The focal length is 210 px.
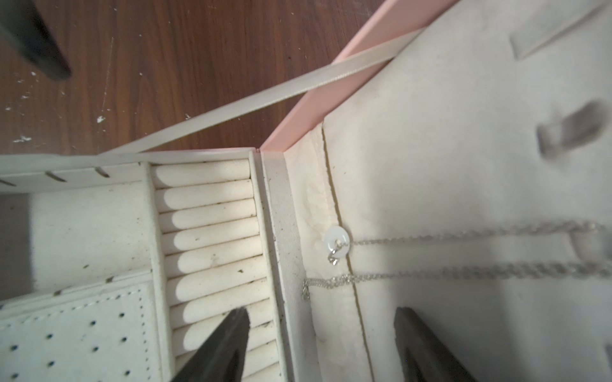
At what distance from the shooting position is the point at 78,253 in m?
0.118

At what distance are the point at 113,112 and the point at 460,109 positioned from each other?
266 mm

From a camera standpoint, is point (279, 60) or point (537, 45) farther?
point (279, 60)

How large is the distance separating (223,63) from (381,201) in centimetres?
24.2

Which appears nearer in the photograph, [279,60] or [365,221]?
[365,221]

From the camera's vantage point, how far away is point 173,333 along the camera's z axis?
11.8 cm

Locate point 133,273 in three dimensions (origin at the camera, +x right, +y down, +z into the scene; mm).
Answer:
(-101, 44, 122)

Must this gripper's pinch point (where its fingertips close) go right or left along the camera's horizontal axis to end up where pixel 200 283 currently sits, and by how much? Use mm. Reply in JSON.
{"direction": "left", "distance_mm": 68}

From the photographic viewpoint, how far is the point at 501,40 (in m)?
0.061

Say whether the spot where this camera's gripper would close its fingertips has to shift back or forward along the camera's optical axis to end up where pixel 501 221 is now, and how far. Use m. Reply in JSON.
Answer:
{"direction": "back", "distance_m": 0.032}

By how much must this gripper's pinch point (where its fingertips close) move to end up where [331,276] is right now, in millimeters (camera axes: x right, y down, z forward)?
(11, -5, 30)

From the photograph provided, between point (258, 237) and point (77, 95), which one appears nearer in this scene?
point (258, 237)

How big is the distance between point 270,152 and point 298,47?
0.658 ft

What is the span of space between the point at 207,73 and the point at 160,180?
157 mm

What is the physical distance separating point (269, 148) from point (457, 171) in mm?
115

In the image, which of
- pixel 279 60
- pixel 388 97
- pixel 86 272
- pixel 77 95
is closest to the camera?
pixel 388 97

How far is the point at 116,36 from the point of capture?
0.207m

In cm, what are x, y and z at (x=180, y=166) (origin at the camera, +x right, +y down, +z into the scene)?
(-8.4, -1.5, 13.7)

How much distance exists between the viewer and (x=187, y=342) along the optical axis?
0.396ft

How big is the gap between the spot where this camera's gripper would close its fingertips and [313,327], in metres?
0.056

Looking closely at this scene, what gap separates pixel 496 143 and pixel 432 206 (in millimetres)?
26

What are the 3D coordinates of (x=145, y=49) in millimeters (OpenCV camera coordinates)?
(-167, -133, 215)

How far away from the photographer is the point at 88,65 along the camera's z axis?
0.195m

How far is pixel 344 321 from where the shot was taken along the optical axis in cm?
11.9

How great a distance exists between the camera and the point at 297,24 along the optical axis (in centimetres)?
29.0

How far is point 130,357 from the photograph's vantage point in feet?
0.372

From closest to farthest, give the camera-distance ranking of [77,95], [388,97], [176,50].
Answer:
[388,97]
[77,95]
[176,50]
